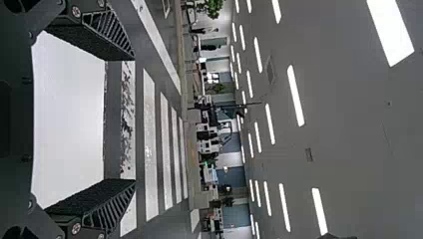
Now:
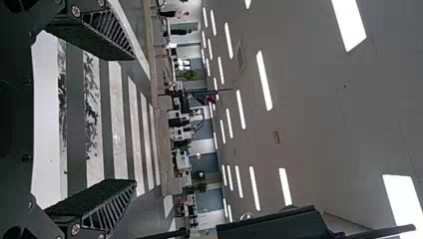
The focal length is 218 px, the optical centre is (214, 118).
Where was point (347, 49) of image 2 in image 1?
[390, 64]
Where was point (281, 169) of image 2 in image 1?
[315, 190]
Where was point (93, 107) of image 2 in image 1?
[128, 122]
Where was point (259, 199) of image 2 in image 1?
[290, 219]
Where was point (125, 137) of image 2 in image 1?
[156, 151]
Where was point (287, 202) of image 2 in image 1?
[322, 227]
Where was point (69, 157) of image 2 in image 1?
[106, 173]
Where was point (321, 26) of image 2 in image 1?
[359, 40]
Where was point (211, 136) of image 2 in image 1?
[238, 150]
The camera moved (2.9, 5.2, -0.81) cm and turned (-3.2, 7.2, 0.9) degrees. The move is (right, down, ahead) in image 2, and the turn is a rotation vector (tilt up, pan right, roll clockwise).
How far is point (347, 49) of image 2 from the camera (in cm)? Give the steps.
In image 1: (390, 64)
Lens distortion: small
With the camera's turn undone = (390, 64) rotated by (3.2, -7.2, -0.9) degrees = (350, 54)
Parallax in y = 54 - 49 = 5 px, too small to triangulate
Estimated depth ≈ 211.9 cm
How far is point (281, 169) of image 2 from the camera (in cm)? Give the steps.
In image 1: (315, 190)
Lens distortion: small
With the camera's turn undone = (315, 190) rotated by (3.2, -7.2, -0.9) degrees = (283, 172)
Parallax in y = 172 - 169 = 3 px, too small to triangulate
Estimated depth ≈ 415.1 cm
